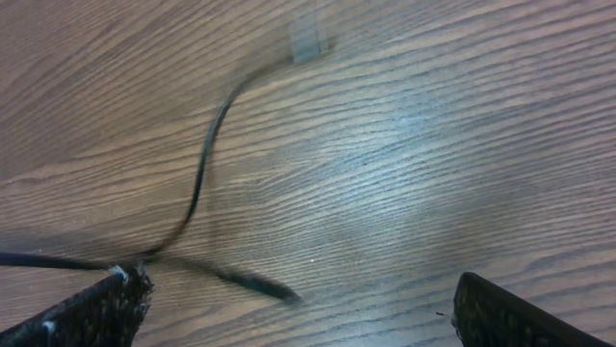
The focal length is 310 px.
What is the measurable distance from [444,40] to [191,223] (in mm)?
240

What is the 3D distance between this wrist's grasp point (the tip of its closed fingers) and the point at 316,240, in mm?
136

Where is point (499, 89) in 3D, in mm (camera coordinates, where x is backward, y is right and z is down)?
(-202, 126, -54)

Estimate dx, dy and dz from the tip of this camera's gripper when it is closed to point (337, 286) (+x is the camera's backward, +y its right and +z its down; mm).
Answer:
(-128, 23, 47)

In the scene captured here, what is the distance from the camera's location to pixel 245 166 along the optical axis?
0.826 ft

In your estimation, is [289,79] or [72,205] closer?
[289,79]

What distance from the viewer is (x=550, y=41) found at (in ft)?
0.641

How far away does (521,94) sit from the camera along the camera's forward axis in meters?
0.198

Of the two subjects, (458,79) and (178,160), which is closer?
(458,79)

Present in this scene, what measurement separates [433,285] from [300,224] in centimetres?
9.9

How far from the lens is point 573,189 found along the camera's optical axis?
18.6cm

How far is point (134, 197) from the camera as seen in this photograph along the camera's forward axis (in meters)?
0.283

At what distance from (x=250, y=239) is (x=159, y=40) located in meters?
0.204

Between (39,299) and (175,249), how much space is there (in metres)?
0.171

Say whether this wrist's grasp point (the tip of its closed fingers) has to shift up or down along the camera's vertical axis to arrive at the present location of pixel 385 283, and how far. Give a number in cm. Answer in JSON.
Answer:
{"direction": "down", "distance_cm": 4.2}

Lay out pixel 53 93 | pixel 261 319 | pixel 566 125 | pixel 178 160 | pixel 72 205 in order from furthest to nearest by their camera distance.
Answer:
pixel 53 93
pixel 72 205
pixel 178 160
pixel 261 319
pixel 566 125

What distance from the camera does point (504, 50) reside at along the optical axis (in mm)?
203

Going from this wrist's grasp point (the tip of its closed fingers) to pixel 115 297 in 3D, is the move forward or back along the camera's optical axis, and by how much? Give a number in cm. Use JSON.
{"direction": "back", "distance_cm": 1.9}

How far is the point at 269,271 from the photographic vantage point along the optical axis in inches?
9.42

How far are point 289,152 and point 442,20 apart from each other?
5.63 inches

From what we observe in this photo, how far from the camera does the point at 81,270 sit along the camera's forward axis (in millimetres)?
296

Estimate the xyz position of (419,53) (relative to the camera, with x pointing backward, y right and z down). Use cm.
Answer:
(-21.9, 8.0, -8.3)

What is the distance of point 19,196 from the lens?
1.083 feet

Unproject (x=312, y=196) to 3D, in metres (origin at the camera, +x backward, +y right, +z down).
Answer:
(-0.233, 0.005, 0.018)

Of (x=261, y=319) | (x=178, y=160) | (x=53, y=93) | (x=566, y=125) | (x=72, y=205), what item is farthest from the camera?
(x=53, y=93)

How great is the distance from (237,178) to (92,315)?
0.187 metres

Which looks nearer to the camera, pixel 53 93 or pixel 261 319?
pixel 261 319
